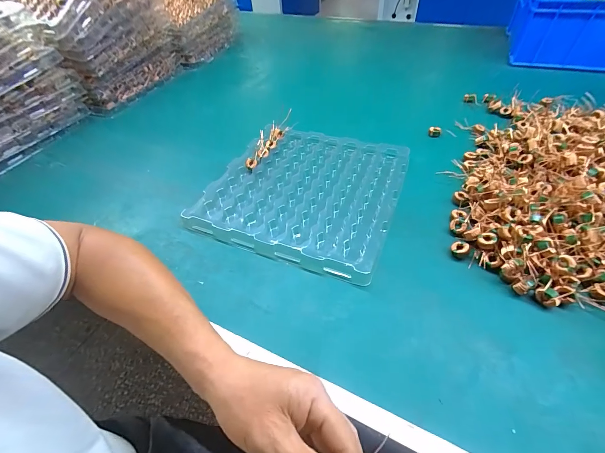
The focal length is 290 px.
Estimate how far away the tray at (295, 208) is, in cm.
47.4
